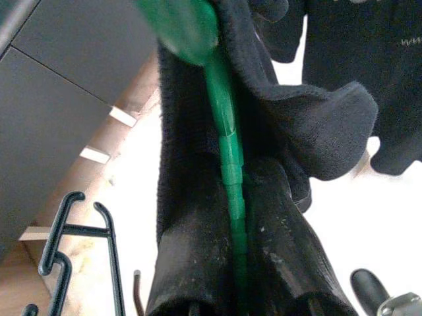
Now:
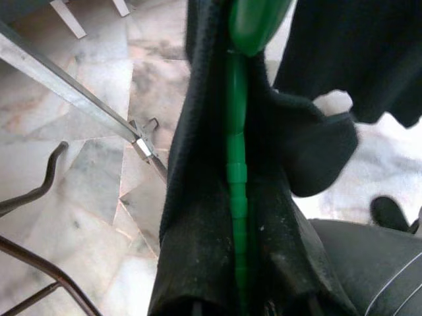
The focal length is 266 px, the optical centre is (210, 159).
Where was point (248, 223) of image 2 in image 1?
on the gripper
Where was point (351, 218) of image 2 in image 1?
out of view
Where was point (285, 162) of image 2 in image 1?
on the gripper
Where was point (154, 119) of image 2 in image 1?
hidden
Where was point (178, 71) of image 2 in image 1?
hidden
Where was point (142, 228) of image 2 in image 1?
out of view
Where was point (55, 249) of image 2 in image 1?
out of view
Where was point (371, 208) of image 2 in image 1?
out of view
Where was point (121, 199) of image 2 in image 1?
out of view
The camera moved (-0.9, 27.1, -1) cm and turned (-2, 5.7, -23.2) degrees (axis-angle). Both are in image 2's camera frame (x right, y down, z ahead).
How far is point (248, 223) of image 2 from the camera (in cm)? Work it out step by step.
Same point in image 1: it moves with the camera, so can't triangulate
Depth by eye: about 6.5 cm
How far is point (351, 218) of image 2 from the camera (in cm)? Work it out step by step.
Same point in image 1: out of view, so can't triangulate
Depth by eye: about 64.9 cm
